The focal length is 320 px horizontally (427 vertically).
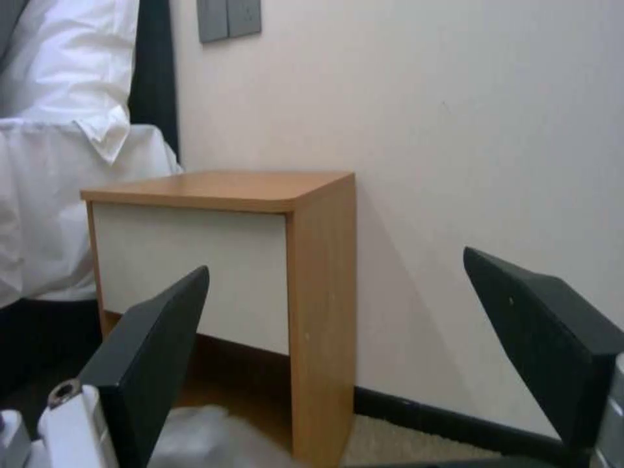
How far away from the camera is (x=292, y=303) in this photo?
0.42 m

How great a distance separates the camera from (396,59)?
62.9 cm

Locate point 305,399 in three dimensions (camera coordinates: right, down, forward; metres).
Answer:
(-0.009, 0.179, 0.462)

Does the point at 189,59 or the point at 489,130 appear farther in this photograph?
the point at 189,59

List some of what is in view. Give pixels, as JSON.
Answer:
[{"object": "table", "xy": [220, 190]}]

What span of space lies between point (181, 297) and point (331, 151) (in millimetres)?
632

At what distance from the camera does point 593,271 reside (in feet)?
1.83

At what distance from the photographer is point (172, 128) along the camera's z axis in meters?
0.83

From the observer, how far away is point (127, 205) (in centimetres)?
49.4

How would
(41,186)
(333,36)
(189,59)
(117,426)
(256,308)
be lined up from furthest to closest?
1. (189,59)
2. (333,36)
3. (41,186)
4. (256,308)
5. (117,426)

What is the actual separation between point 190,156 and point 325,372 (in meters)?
0.58

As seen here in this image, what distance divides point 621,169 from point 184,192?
709 mm

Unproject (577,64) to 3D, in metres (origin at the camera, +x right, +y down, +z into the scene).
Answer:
(0.449, -0.219, 0.524)

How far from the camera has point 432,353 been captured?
0.70m

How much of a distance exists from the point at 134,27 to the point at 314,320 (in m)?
0.66

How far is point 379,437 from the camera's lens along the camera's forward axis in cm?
71.5

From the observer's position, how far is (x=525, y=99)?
558 mm

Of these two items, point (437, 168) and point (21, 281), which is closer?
point (21, 281)
